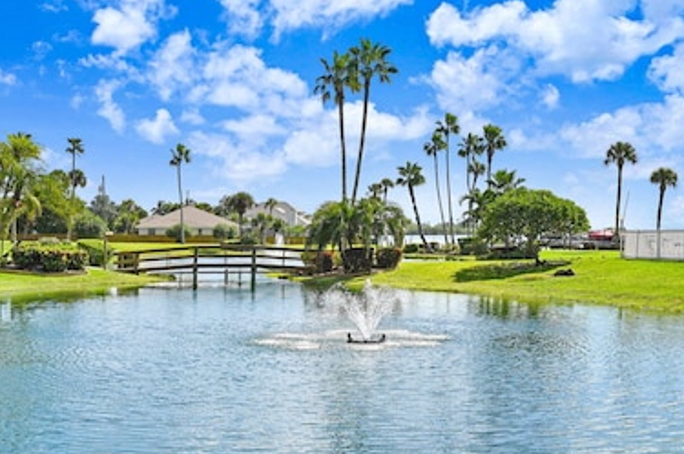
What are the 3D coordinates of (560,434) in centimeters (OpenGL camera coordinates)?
(348, -330, -1336)

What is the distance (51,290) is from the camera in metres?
49.2

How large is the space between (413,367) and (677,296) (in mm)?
21819

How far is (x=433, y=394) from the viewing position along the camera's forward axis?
1666 centimetres

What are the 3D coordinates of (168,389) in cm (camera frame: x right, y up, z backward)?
(-352, -330, -1727)

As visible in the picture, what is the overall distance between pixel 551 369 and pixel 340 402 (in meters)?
6.51

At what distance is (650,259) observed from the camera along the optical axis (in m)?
52.7

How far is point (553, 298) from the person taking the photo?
43294mm

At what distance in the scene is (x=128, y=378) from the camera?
18.6 metres

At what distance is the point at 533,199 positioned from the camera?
56.6 metres

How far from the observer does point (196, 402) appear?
1592cm

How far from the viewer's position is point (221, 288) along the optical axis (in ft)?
188

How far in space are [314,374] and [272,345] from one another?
215 inches

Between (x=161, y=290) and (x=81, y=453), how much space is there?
1652 inches

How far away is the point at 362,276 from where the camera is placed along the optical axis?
6178 centimetres

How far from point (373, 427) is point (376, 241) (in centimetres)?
5038

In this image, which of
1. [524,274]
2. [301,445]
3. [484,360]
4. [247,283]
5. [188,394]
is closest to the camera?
[301,445]

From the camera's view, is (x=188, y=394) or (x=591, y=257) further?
(x=591, y=257)

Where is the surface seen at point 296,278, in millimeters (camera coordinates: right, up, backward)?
(-3538, -3993, -66038)

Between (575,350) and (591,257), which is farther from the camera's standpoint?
(591,257)

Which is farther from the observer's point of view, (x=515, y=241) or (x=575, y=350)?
(x=515, y=241)

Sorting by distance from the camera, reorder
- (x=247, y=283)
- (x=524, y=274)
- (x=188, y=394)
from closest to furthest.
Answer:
(x=188, y=394)
(x=524, y=274)
(x=247, y=283)

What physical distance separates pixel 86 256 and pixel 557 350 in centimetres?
4564
